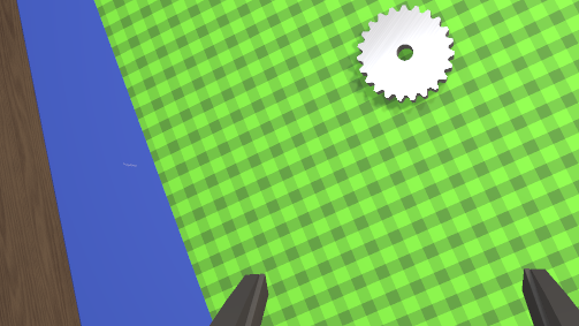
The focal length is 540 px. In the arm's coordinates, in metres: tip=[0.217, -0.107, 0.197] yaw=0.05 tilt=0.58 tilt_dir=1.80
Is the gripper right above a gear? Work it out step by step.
Gear: at (402, 37)
Where the gripper would land: (419, 239)
Error right in the picture ≈ -0.003 m
Error up in the picture ≈ 0.091 m
Picture right, in the arm's axes = (cos(yaw), sin(yaw)) = (cos(0.05), sin(0.05)) = (0.999, 0.050)
Picture up, in the arm's axes = (-sin(yaw), cos(yaw)) = (-0.050, 0.999)
Move = error right · picture right + error up · picture up = -0.003 · (0.999, 0.050) + 0.091 · (-0.050, 0.999) = (-0.008, 0.091) m
New position = tip + move = (0.217, -0.107) + (-0.008, 0.091) = (0.209, -0.016) m
Distance to move = √((-0.008)² + 0.091²) = 0.091 m
Lined up (within 0.02 m)? 0.091 ≥ 0.02, so no
